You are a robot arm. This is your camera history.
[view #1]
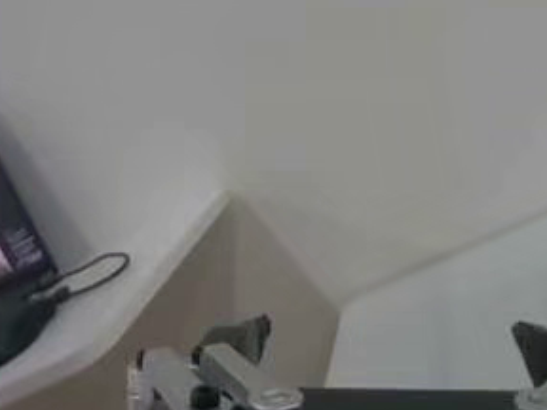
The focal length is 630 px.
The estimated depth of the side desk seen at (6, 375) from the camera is 22 inches.
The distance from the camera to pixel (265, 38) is 29 inches.
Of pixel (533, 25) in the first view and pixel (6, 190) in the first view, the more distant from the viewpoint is pixel (6, 190) in the first view.
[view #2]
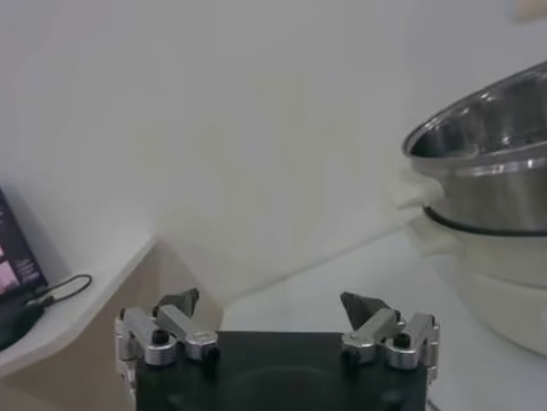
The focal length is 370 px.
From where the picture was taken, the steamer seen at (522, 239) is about 12 inches away.
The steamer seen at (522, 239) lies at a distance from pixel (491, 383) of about 6 inches.
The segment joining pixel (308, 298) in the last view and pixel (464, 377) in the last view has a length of 12 inches.
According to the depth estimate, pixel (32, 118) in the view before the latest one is 33 inches from the camera.
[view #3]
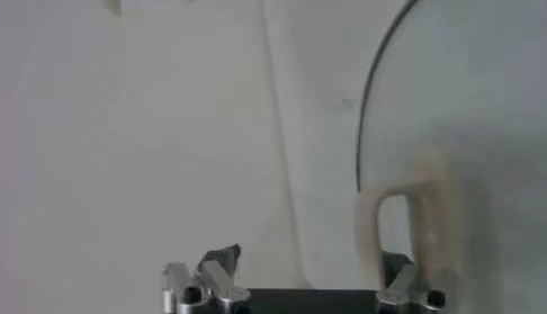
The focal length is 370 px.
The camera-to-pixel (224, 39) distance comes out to 23 inches.
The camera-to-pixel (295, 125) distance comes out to 21 inches.
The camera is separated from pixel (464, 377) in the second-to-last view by 15 inches.
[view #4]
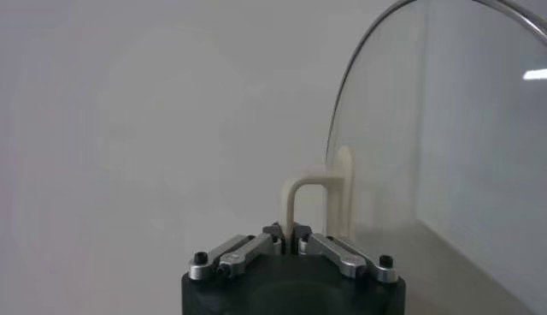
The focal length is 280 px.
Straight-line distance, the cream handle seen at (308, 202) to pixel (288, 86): 10 inches.
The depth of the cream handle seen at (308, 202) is 24 inches.
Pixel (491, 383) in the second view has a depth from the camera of 15 inches.
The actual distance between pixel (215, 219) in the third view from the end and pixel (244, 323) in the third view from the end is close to 8 inches.
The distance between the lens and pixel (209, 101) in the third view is 23 inches.
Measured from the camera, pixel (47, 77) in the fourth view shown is 23 inches away.
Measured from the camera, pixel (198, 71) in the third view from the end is 26 inches away.
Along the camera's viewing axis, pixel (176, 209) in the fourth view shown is 25 inches out.
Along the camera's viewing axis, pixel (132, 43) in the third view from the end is 26 inches out.
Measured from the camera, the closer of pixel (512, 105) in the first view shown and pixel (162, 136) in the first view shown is pixel (512, 105) in the first view shown.
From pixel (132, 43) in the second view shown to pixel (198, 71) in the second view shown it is 5 inches.
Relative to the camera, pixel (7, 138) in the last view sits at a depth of 24 inches.
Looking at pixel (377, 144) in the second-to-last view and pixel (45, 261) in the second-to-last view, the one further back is pixel (45, 261) in the second-to-last view.
